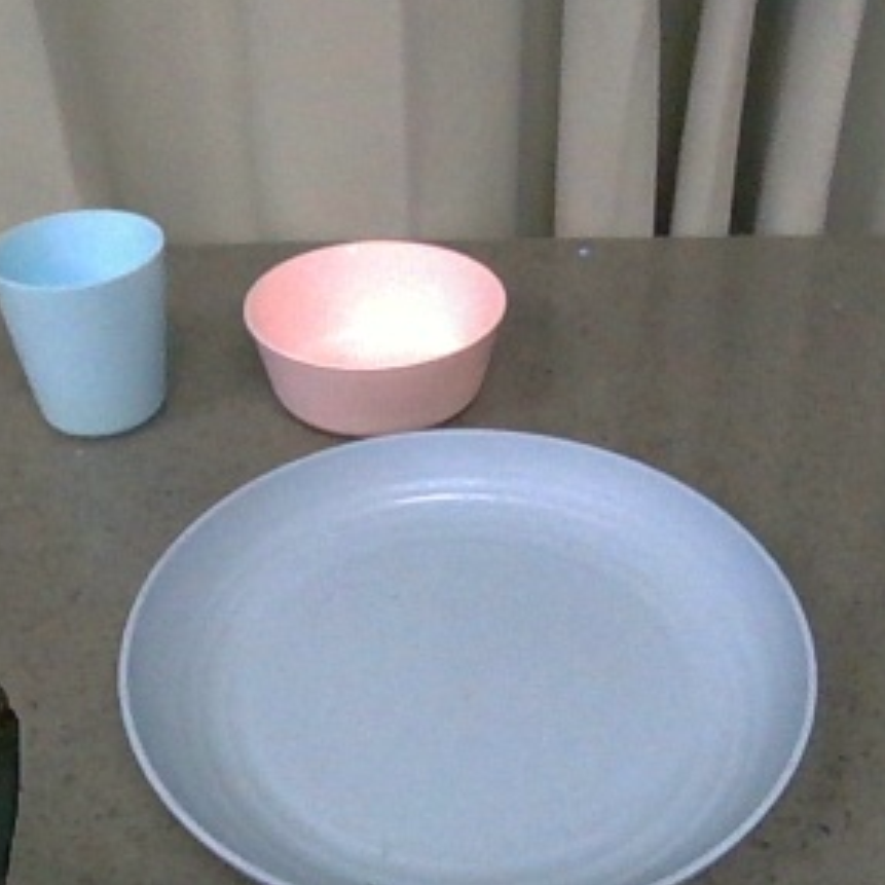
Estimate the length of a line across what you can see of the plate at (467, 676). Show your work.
True span ≈ 22.0 cm
Edges: (118, 684), (818, 684)
Span in the image = 818 − 118 = 700 px
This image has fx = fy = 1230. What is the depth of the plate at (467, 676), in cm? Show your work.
Distance from the camera = focal length × true span ÷ span in the image = 1230 × 22.0 ÷ 700 = 38.7 cm
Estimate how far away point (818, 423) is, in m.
0.557
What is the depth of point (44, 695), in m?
0.424
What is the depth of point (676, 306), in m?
0.657
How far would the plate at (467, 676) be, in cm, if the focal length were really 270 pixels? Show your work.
Distance from the camera = focal length × true span ÷ span in the image = 270 × 22.0 ÷ 700 = 8.5 cm
